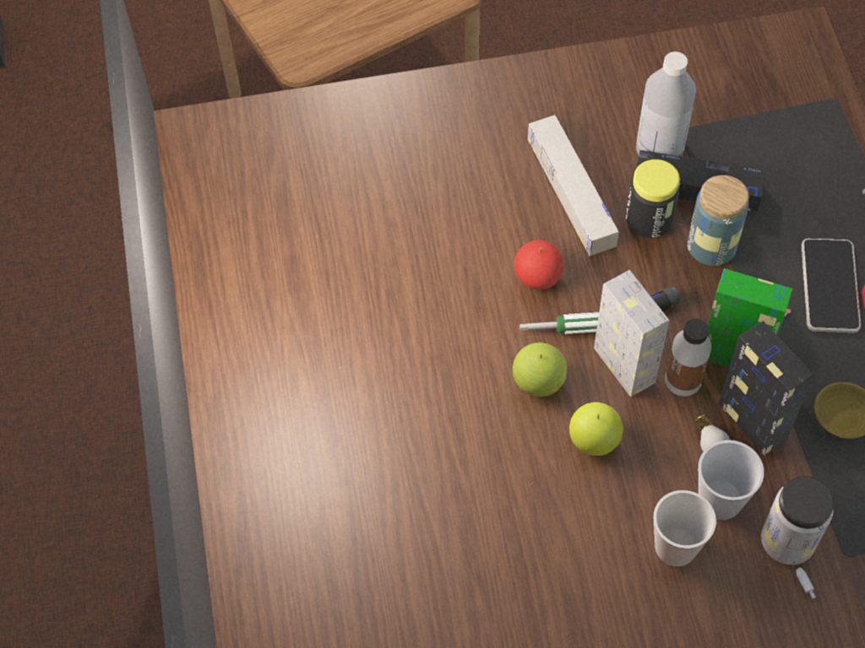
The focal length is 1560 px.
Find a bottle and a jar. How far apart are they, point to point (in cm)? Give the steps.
Bottle: at (688, 359), depth ≈ 194.1 cm
Jar: at (653, 198), depth ≈ 206.2 cm
Offset in the image plane ≈ 21.1 cm
Depth offset = 206.2 − 194.1 = 12.1 cm
Straight-line distance = √(offset in the image plane² + depth offset²) = √(21.1² + 12.1²) = 24.3 cm
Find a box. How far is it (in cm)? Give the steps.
Location: (573, 186)
Edge pixels: (557, 193), (588, 176)
Apparent span = √((588 − 557)² + (193 − 176)²) = 35 px
Physical span ≈ 4.8 cm
Distance from the camera = focal length × physical span ÷ apparent span = 1560 × 4.8 ÷ 35 = 213.9 cm
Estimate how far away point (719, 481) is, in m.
1.96
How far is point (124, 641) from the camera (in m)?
2.84
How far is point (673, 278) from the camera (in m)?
2.11
